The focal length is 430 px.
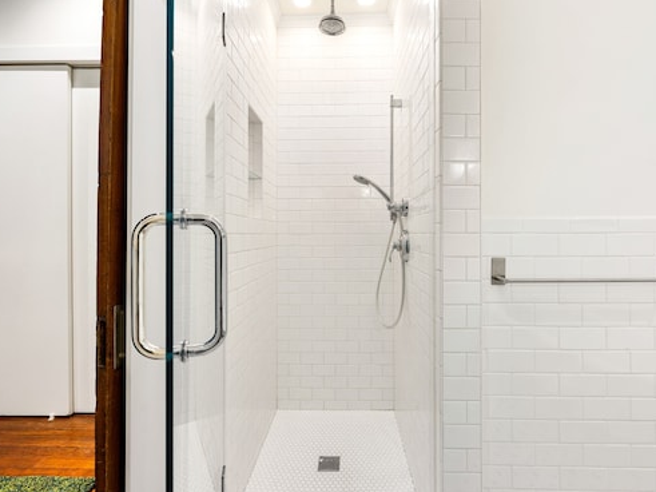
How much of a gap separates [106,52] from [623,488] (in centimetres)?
202

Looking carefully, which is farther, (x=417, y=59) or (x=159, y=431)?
(x=417, y=59)

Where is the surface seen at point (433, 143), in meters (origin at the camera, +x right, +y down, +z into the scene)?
(0.36, -0.35, 1.46)

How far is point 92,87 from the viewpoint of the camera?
2574 millimetres

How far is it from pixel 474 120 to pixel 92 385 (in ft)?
8.23

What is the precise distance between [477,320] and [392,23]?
2.13 m

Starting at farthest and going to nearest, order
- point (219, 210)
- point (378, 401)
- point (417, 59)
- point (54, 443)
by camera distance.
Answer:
point (378, 401) > point (54, 443) > point (417, 59) > point (219, 210)

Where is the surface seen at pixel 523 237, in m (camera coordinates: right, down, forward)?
(0.64, -0.03, 1.39)

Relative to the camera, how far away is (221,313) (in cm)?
95

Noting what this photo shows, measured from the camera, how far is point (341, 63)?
275 cm

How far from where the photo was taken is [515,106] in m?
1.39

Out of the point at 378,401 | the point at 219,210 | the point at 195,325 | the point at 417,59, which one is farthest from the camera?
the point at 378,401

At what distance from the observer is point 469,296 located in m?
1.38

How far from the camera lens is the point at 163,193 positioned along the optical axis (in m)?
1.32

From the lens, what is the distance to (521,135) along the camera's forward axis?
1.39m

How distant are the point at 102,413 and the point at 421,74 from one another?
5.12ft

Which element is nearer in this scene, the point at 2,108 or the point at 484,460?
the point at 484,460

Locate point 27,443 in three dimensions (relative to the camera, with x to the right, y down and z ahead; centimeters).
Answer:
(-154, 101, 230)

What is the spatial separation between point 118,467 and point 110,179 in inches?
29.0

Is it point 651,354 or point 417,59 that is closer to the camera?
point 651,354

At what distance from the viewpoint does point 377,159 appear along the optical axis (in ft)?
9.06

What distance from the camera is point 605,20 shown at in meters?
1.37

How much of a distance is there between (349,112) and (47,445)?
2482mm
